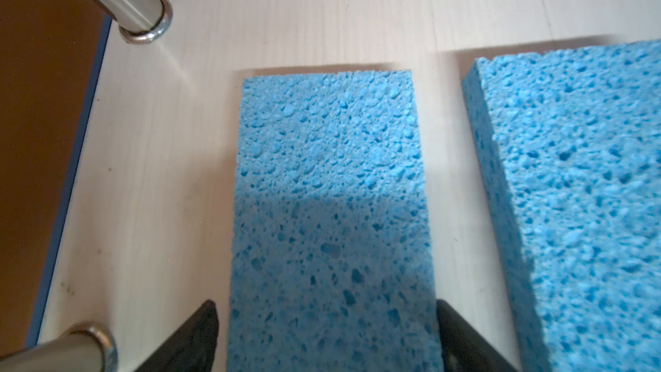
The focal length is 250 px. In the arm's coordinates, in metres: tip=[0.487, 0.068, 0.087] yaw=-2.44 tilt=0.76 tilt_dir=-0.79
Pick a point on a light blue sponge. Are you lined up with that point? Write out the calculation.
Light blue sponge: at (332, 184)
Where the gripper would land if it went straight down: (322, 317)
Error right in the image ≈ 0.005 m
Error up in the image ≈ 0.046 m
Image right, in the arm's axes = (cos(yaw), sin(yaw)) = (cos(-2.44), sin(-2.44)) = (-0.764, -0.645)
Image up, in the arm's axes = (-sin(yaw), cos(yaw)) = (0.645, -0.764)
Move = error right * image right + error up * image up = 0.005 * (-0.764, -0.645) + 0.046 * (0.645, -0.764) = (0.026, -0.038) m
Target = tip + move = (0.487, 0.068) + (0.026, -0.038) = (0.513, 0.030) m
Length of the move = sqrt(0.026^2 + (-0.038)^2) = 0.046 m
Lined up (within 0.02 m)? 0.046 >= 0.02, so no
